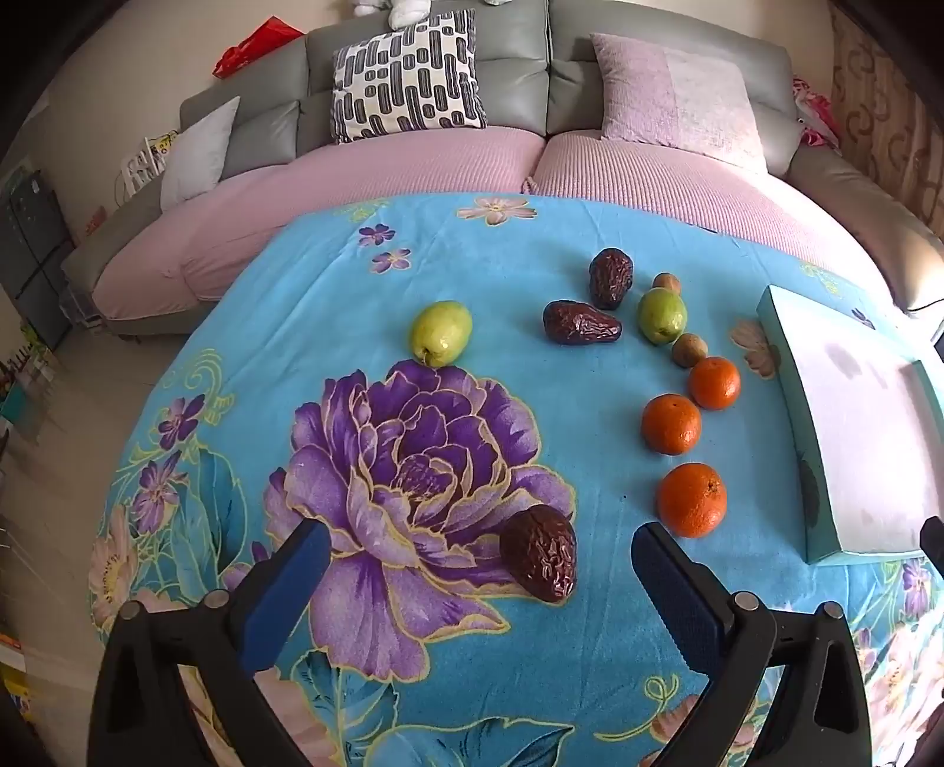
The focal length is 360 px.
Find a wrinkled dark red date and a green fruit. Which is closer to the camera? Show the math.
Wrinkled dark red date: pixel (540, 556), depth ≈ 14.5 cm
Green fruit: pixel (440, 334), depth ≈ 22.4 cm
Comparison: 14.5 < 22.4
Closer to the camera: wrinkled dark red date
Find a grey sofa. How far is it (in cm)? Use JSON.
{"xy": [412, 171], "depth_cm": 48.2}
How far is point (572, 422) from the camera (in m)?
0.208
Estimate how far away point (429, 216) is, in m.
0.359
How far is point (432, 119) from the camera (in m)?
0.623
